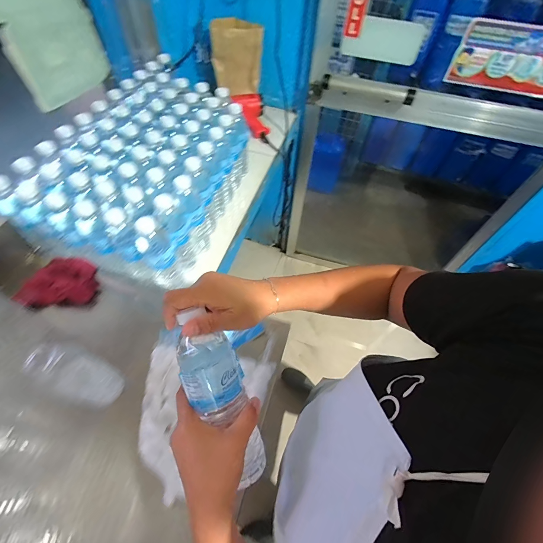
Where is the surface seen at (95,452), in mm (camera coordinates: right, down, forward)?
(-308, 316, 499)

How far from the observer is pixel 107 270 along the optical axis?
62.8 centimetres

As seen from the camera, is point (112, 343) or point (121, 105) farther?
point (121, 105)

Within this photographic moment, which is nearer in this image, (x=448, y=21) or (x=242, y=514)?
(x=242, y=514)

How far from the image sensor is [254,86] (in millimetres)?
1070

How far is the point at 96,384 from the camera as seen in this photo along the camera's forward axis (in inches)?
16.92

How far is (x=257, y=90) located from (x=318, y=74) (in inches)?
9.39

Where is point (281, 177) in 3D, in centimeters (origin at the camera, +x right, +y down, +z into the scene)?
(4.8, -44.1, 134.1)

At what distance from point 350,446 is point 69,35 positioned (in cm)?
93.9

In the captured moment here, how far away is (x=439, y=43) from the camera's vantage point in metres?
1.45

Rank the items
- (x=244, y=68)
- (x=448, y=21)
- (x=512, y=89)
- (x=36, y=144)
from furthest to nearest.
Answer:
1. (x=448, y=21)
2. (x=244, y=68)
3. (x=512, y=89)
4. (x=36, y=144)

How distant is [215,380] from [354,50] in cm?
105.0

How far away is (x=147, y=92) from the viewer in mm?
808

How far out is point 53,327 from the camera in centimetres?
55.0

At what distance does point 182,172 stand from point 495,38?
91.2 centimetres

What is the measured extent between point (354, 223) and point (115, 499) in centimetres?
195.4

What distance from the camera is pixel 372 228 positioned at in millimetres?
2077

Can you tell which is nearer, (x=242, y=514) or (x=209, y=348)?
(x=209, y=348)

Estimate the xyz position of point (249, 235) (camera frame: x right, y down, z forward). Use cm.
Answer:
(-13.7, -22.4, 176.3)

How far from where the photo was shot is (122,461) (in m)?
0.50

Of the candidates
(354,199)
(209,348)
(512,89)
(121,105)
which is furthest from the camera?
(354,199)

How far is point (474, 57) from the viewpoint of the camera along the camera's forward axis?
2.658 ft

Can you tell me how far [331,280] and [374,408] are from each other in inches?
6.62
